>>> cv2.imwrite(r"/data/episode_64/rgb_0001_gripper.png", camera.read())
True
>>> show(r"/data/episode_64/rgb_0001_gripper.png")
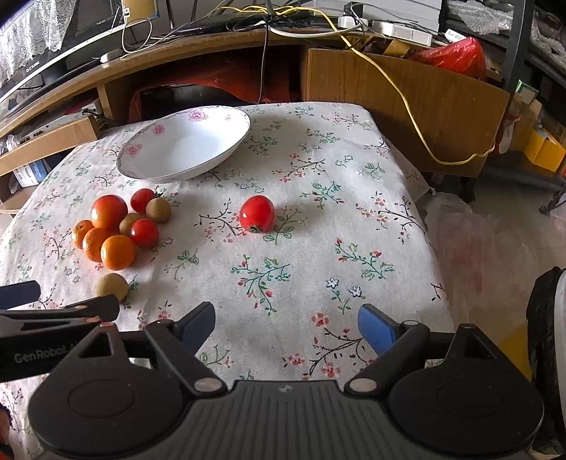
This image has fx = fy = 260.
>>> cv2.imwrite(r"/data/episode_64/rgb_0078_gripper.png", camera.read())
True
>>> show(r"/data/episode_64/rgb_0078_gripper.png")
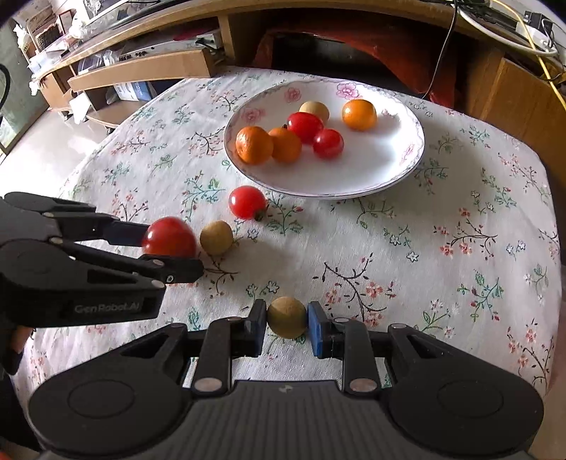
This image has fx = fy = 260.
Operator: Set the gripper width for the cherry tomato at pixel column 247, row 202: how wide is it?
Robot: 0.028 meters
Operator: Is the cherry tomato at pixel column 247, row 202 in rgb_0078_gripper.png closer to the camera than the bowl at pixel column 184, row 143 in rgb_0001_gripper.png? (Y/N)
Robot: Y
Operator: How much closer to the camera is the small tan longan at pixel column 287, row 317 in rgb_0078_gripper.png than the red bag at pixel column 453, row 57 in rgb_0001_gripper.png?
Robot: 0.167 meters
